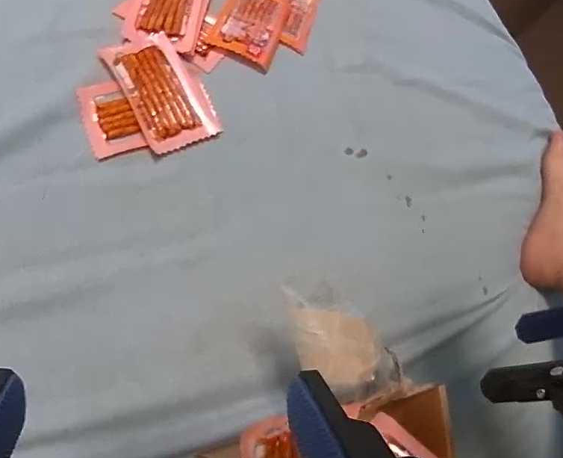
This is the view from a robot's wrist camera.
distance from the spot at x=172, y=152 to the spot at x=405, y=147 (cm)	22.4
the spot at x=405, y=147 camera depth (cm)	42.8
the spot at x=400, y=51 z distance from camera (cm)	47.5
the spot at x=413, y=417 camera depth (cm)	29.8
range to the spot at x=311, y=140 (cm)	38.4
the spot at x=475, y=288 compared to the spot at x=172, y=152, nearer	spot at x=172, y=152
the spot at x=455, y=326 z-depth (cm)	39.1
